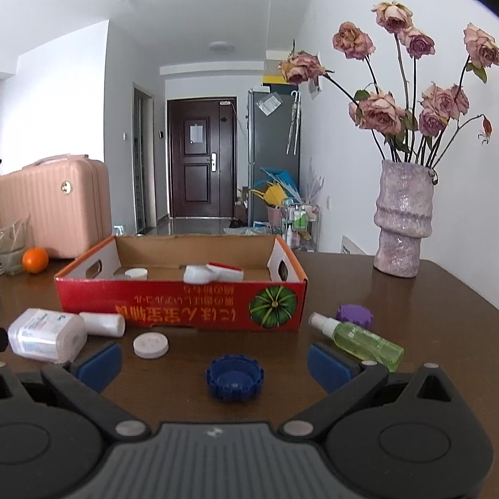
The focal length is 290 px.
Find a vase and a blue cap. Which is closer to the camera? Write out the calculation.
Vase: at (403, 215), depth ≈ 47.4 cm
Blue cap: at (234, 378), depth ≈ 27.0 cm
Compare the depths: 27.0 < 47.4
Answer: blue cap
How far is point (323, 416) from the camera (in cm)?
6.0
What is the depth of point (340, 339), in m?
0.31
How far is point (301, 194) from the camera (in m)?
2.70
